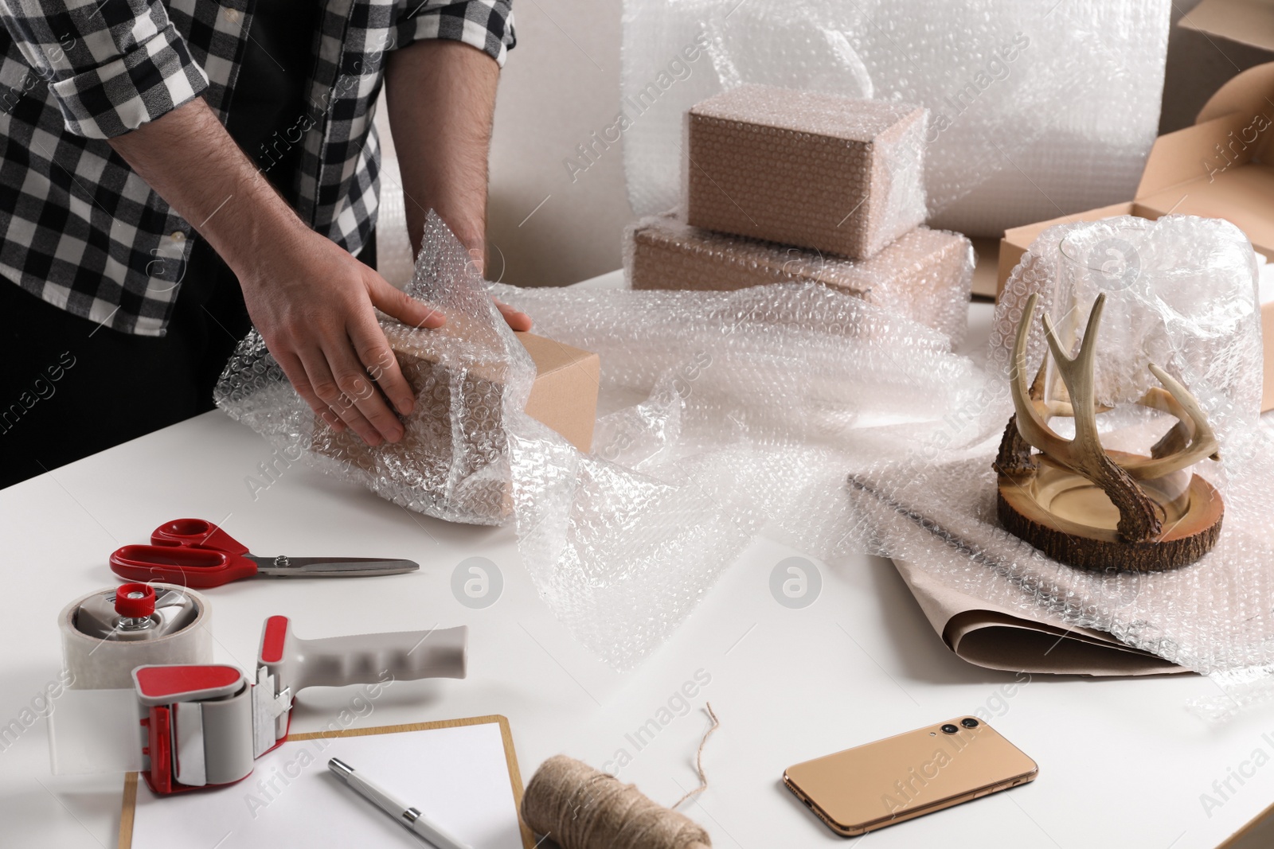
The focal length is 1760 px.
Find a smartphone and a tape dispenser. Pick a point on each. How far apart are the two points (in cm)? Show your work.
Smartphone: at (908, 776), depth ≈ 96.2 cm
Tape dispenser: at (232, 704), depth ≈ 93.1 cm
Gap in the image plane ≈ 36.6 cm
Depth gap = 96.2 - 93.1 = 3.1 cm
Straight-line distance = √(gap in the image plane² + depth gap²) = √(36.6² + 3.1²) = 36.7 cm
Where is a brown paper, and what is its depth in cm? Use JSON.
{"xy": [1023, 634], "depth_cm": 107.7}
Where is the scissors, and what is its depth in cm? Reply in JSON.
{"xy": [228, 558], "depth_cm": 112.2}
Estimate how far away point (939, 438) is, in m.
1.302
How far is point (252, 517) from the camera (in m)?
1.199
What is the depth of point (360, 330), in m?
1.172
